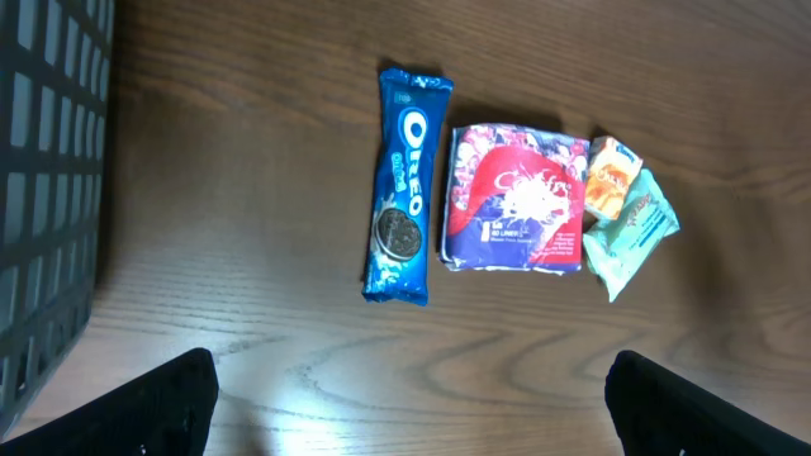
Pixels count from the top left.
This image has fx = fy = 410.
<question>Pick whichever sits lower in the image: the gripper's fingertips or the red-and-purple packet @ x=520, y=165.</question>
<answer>In the image, the gripper's fingertips appear lower than the red-and-purple packet @ x=520, y=165.</answer>
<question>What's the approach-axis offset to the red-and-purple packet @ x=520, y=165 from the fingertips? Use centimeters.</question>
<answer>26.1 centimeters ahead.</answer>
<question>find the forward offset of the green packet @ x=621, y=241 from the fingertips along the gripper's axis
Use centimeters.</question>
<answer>Roughly 29.8 centimeters.</answer>
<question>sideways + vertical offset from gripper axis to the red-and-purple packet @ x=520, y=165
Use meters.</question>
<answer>It's 0.092 meters to the right and 0.031 meters down.</answer>
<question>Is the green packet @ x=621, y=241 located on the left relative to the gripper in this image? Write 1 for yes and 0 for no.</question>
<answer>0</answer>
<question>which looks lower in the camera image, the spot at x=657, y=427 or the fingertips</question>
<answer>In the camera image, the spot at x=657, y=427 appears lower than the fingertips.</answer>
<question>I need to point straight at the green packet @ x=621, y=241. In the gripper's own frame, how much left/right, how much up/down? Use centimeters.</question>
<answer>To center the green packet @ x=621, y=241 on the tool axis, the gripper moves 21.5 centimeters to the right and 12.2 centimeters down.</answer>
